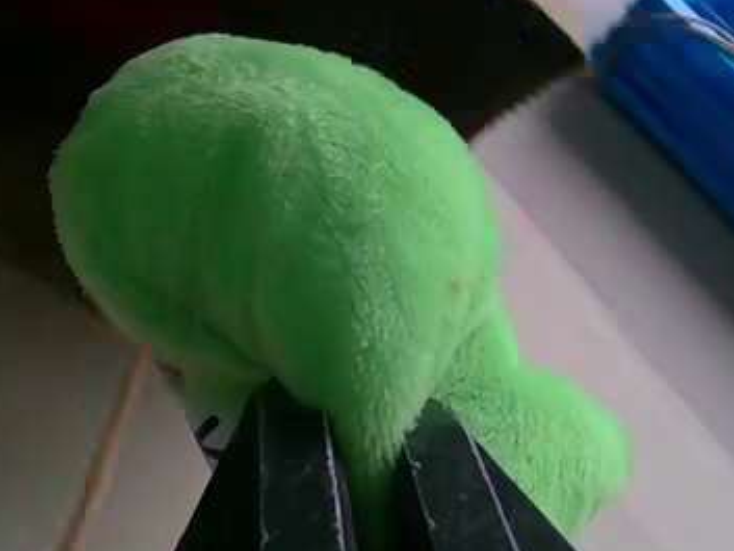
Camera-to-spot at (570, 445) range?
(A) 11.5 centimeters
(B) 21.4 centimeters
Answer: A
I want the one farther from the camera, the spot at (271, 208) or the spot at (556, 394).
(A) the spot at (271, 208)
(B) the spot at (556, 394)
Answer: B
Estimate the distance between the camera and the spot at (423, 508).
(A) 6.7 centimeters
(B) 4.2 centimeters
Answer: A
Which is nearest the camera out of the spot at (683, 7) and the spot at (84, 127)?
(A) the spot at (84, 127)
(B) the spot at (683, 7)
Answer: A
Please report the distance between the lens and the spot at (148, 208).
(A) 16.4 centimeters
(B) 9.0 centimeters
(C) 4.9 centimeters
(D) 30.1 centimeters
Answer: B
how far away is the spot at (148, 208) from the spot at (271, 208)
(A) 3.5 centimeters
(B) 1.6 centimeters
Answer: B
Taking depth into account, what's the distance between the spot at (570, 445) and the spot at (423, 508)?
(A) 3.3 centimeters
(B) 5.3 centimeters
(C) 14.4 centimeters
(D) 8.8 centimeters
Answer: B
